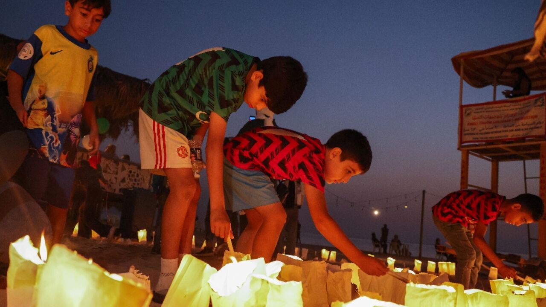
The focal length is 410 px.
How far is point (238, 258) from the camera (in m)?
1.902
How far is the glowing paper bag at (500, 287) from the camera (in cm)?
260.0
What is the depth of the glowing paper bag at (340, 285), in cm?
213.5
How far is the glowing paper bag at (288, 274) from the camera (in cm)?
203.9
